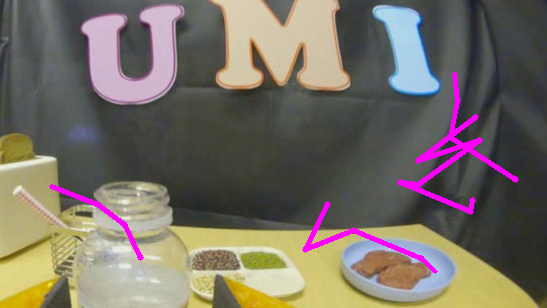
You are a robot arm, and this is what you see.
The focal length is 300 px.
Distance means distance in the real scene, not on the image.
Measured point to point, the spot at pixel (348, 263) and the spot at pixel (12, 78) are 103.7 cm apart.
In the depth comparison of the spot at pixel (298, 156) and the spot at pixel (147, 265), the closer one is the spot at pixel (147, 265).
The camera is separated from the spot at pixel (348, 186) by 73.5 cm.
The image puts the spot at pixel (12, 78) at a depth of 65.8 cm.
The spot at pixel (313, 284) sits 34.0 cm from the camera.
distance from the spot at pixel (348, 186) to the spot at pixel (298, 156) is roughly 15.1 cm
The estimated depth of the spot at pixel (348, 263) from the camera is 39.5 cm.
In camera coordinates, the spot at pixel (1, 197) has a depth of 28.1 cm.
